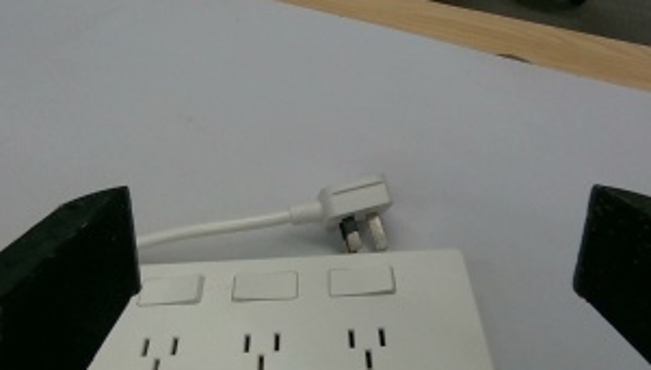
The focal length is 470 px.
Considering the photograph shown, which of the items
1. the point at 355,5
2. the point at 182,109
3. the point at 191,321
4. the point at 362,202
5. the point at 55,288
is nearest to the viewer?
the point at 55,288

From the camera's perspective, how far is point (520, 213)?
0.27 metres

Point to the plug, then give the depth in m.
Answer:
[357,204], 0.237 m

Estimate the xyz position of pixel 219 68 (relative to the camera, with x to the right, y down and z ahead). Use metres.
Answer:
(-0.087, -0.095, 0.378)

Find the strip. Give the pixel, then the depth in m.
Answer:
(288, 342), 0.199 m

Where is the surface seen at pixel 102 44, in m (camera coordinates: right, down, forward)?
(-0.201, -0.127, 0.413)

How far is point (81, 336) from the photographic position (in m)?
0.07

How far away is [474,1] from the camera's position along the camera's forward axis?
1633mm

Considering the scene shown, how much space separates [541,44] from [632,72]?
0.07 metres

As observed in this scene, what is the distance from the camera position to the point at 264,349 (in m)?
0.20

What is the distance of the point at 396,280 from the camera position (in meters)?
0.21

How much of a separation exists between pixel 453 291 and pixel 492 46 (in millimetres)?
277

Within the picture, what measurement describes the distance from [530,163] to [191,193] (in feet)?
0.69

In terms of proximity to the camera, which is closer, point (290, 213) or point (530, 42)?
point (290, 213)

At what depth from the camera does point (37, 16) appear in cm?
46.0

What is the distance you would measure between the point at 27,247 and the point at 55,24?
46.7 centimetres

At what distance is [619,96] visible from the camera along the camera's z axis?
329 millimetres

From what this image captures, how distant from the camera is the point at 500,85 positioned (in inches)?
13.49

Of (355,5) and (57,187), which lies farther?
(355,5)
